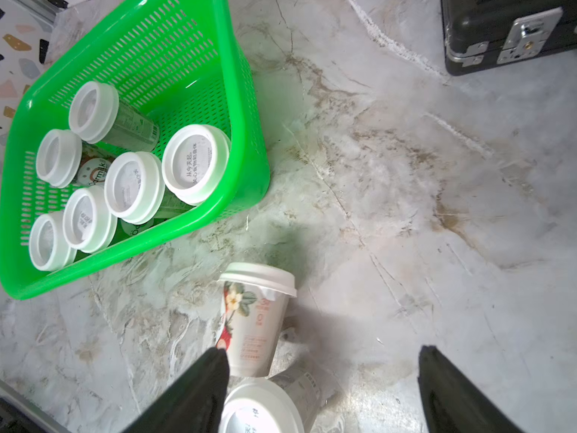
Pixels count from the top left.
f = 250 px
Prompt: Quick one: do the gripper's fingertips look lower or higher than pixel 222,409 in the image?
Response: Higher

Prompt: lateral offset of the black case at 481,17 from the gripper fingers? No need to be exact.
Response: 110 mm to the right

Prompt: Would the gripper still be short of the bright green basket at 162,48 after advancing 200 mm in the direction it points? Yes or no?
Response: Yes

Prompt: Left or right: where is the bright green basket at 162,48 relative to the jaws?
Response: Left

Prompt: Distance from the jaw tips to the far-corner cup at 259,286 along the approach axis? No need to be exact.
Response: 90 mm

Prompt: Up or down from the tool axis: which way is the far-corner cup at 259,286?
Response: Down

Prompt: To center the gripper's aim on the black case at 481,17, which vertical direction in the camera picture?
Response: Up

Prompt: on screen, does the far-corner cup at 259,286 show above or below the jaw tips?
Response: Above

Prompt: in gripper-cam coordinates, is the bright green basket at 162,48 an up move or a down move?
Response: Up

